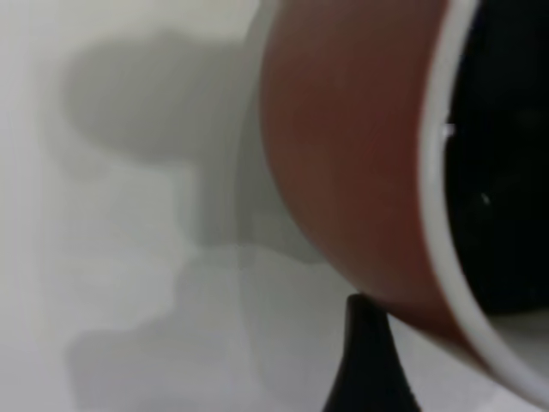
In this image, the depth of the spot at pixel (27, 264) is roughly one hundred fifty-seven millimetres.
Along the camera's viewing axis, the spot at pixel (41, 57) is one hundred forty-six millimetres out.
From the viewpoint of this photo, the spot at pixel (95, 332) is one hundred sixty-five millimetres away.
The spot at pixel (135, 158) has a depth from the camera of one hundred fifty-six millimetres.
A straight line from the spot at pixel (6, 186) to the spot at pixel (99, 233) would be twenty-eight millimetres long.
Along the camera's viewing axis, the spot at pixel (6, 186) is one hundred fifty-two millimetres out.
